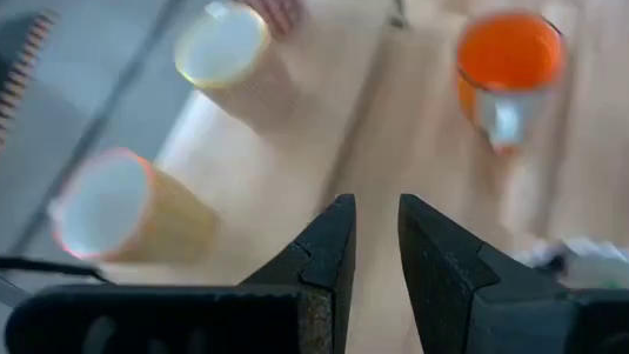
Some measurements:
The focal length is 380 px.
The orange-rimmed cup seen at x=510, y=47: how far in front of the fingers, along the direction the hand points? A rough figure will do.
0.26 meters
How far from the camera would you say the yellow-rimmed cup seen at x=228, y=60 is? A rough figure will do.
0.33 meters
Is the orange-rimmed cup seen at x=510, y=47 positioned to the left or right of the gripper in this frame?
Right
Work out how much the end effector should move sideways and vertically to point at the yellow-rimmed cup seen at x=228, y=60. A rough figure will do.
Left 0.11 meters and up 0.01 meters
